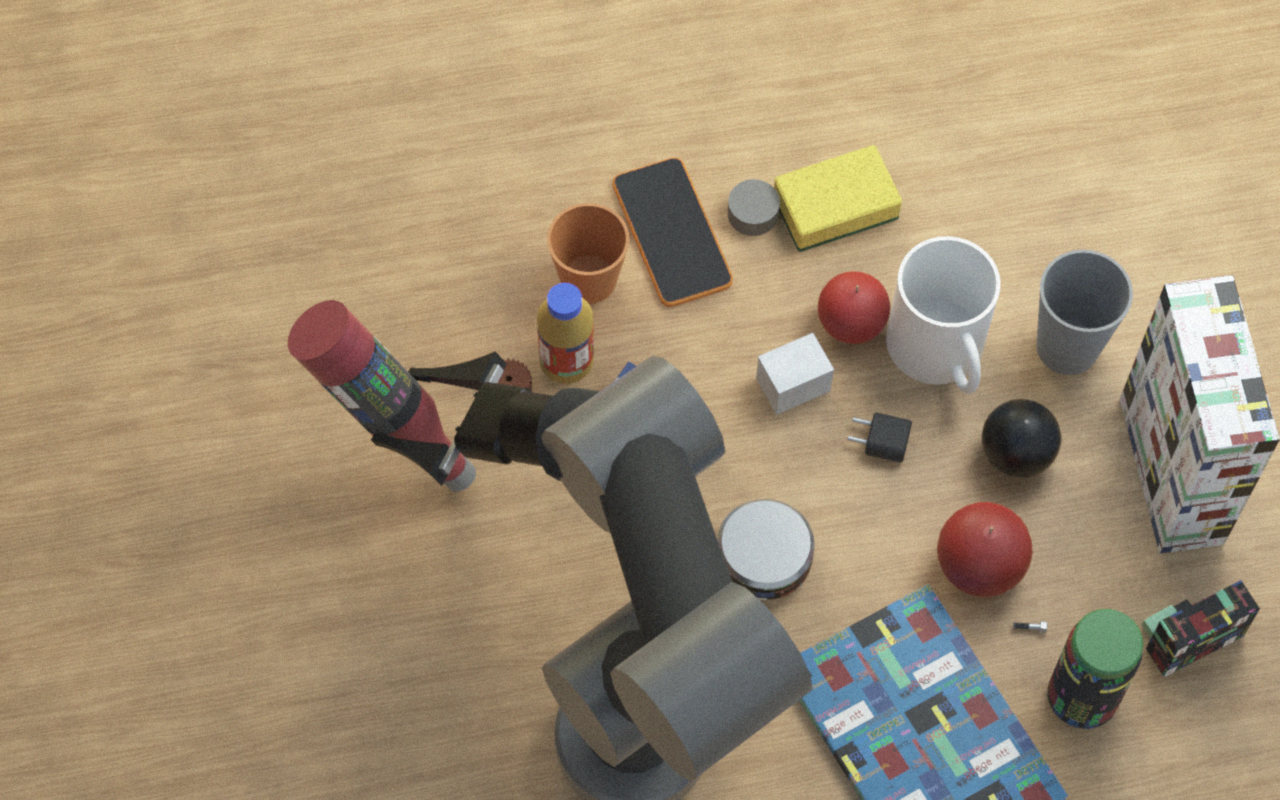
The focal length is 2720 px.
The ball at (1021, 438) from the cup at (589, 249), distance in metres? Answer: 0.44
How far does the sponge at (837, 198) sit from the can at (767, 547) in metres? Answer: 0.36
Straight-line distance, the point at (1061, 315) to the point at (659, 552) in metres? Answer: 0.63
